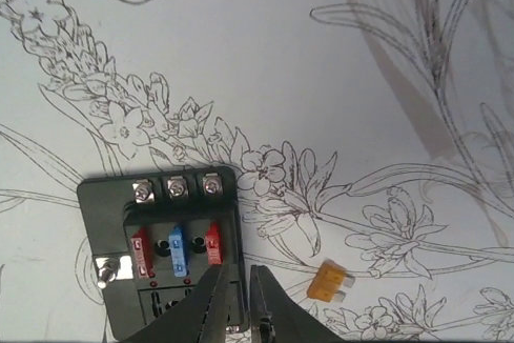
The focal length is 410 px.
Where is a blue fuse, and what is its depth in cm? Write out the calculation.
Pixel: (177, 245)
Edge pixels: (174, 228), (181, 277)
Span in pixels = sqrt((181 - 174)^2 + (277 - 228)^2) = 49 px
True span: about 2.2 cm
Depth = focal length * true span / span in pixels = 410 * 2.2 / 49 = 18.4 cm
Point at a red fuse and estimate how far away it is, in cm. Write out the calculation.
Pixel: (140, 243)
Edge pixels: (137, 231), (146, 277)
Span in pixels = sqrt((146 - 137)^2 + (277 - 231)^2) = 47 px
True span: about 2.1 cm
Depth = focal length * true span / span in pixels = 410 * 2.1 / 47 = 18.3 cm
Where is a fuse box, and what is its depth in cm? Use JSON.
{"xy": [161, 226], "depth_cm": 17.2}
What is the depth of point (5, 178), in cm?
18.3
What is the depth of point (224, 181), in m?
0.182
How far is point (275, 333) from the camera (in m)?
0.085
